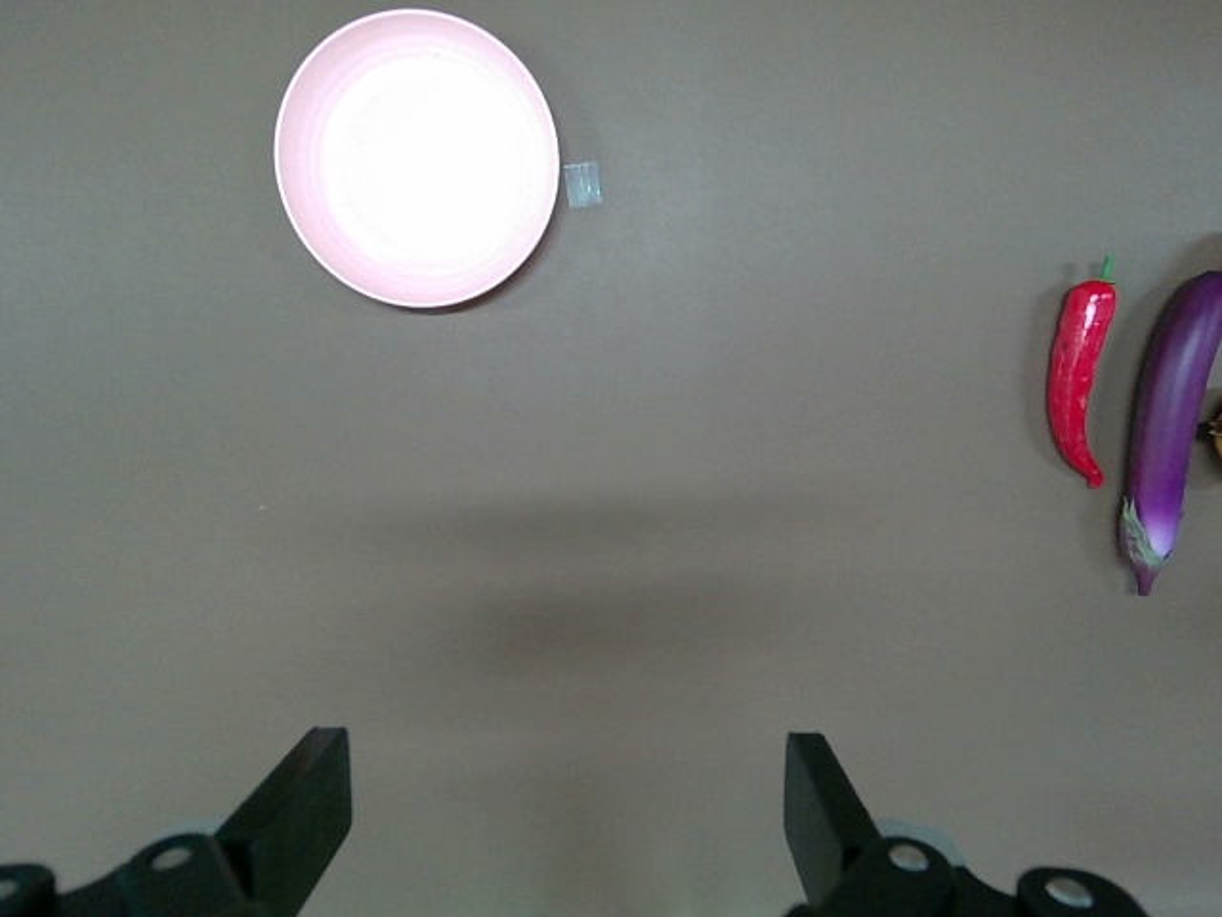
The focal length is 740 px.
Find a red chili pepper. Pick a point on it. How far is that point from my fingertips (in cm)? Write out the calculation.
Where the fingertips would meet: at (570, 746), depth: about 16.4 cm
Red chili pepper: at (1089, 314), depth: about 53.5 cm
Ahead = object depth - fingertip depth = 53.5 - 16.4 = 37.1 cm
Right of the fingertips: about 35.5 cm
Down from the fingertips: about -17.4 cm
Straight-line distance = sqrt(ahead^2 + right^2 + down^2) = sqrt(37.1^2 + 35.5^2 + (-17.4)^2) = 54.2 cm
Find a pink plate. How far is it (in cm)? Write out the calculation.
Location: (417, 153)
Edge pixels: (275, 158), (558, 158)
Size in the image = 558 - 275 = 283 px
Real size: about 19.6 cm
Depth = focal length * real size / size in the image = 740 * 19.6 / 283 = 51.3 cm
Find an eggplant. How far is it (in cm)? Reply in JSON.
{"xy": [1186, 339], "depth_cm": 53.3}
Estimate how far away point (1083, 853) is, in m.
0.640
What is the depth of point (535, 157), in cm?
52.7
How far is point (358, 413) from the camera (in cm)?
56.6
